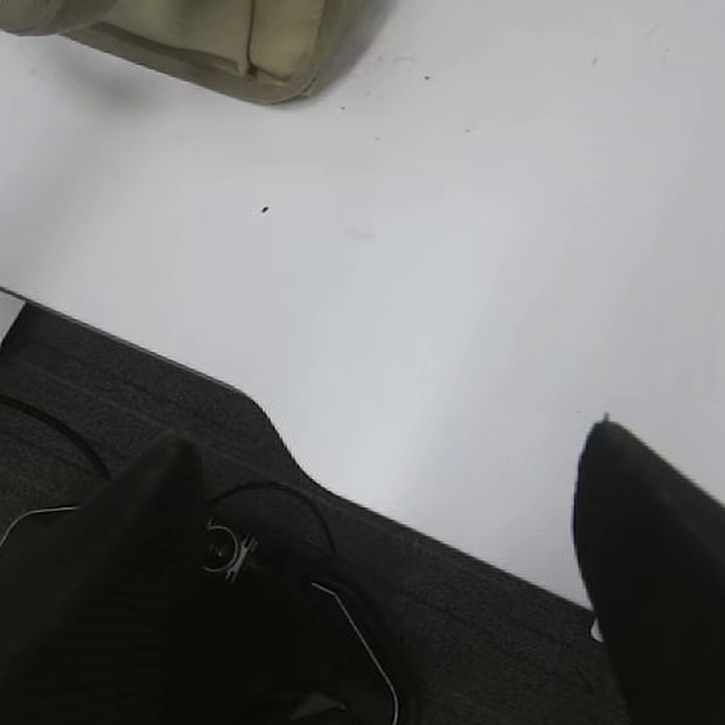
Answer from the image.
To get my fingers lined up with the bag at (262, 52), which way and how far do I move sideways? A rough figure will do. Answer: It's 2 inches to the left.
From the camera, how far is the bag? A rough figure will do. Answer: The bag sits about 14 inches away.
Give the up/down error between the gripper's forward axis and the bag, measured in the wrist camera view. A rough figure will do. Answer: It's 2 inches up.
